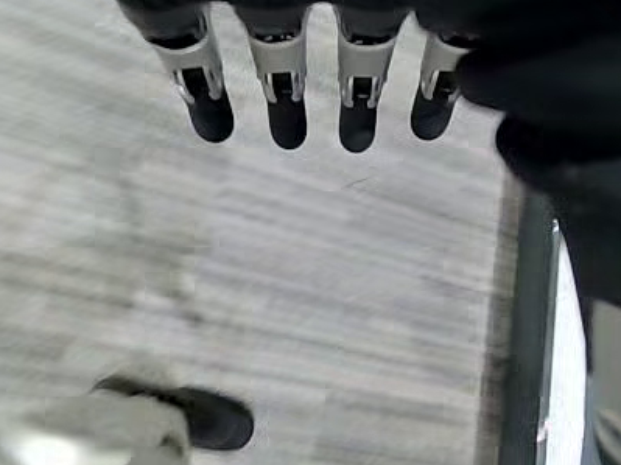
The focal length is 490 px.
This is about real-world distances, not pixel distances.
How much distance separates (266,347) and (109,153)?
12.00 inches

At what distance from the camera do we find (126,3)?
93mm

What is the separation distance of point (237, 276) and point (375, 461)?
304 mm

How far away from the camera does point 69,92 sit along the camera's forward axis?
61.9 cm

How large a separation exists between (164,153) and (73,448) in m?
0.426

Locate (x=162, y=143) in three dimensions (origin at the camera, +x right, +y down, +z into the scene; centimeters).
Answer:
(-18.4, -11.1, 63.4)

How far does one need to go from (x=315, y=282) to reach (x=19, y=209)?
13.82 inches

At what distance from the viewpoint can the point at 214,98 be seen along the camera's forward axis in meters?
0.166

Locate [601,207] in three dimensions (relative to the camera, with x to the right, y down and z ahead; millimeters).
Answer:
(33, -3, 53)

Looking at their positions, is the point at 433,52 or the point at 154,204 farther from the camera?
the point at 154,204

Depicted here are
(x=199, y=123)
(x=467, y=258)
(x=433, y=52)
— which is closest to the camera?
(x=433, y=52)

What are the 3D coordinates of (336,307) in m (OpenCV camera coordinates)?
(0.036, 0.101, 0.652)

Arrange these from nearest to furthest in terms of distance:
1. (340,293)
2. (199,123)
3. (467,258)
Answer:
(199,123)
(340,293)
(467,258)

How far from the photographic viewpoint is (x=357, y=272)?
2.191 feet

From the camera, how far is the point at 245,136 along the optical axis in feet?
2.176

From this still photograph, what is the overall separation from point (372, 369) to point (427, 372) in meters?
0.083

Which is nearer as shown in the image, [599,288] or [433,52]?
[599,288]

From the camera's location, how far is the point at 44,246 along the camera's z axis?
58.1 cm

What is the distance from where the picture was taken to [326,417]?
62.1 cm

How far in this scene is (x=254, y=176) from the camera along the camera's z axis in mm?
656

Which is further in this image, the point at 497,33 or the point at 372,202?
the point at 372,202

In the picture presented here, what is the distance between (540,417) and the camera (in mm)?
547

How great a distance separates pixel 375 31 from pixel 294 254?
535mm
